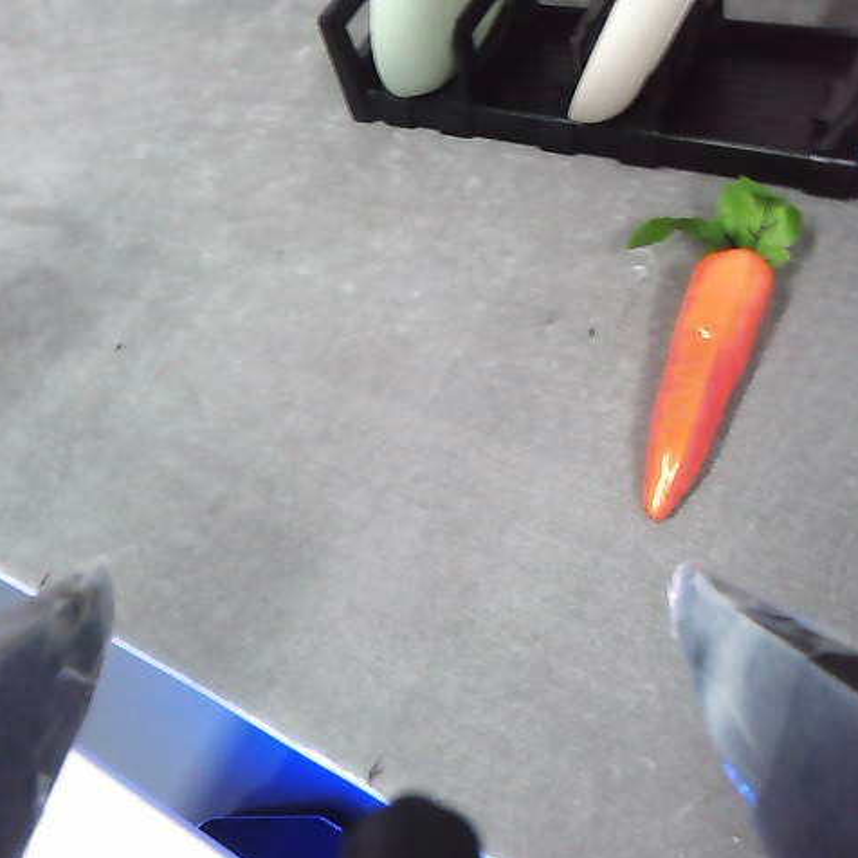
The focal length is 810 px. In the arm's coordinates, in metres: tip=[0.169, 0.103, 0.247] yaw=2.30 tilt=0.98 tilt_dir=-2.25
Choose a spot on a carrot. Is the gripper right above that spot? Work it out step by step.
Carrot: at (752, 233)
Where the gripper would land: (526, 820)
Error right in the picture ~ 0.138 m
Error up in the picture ~ 0.262 m
Picture right, in the arm's axes = (cos(yaw), sin(yaw)) = (cos(2.30), sin(2.30)) = (-0.666, 0.746)
Picture up, in the arm's axes = (-sin(yaw), cos(yaw)) = (-0.746, -0.666)
Move = error right * picture right + error up * picture up = 0.138 * (-0.666, 0.746) + 0.262 * (-0.746, -0.666) = (-0.287, -0.072) m
New position = tip + move = (0.169, 0.103) + (-0.287, -0.072) = (-0.118, 0.031) m
Distance to move = sqrt((-0.287)**2 + (-0.072)**2) = 0.296 m
Lined up (within 0.02 m)? 0.296 >= 0.02, so no
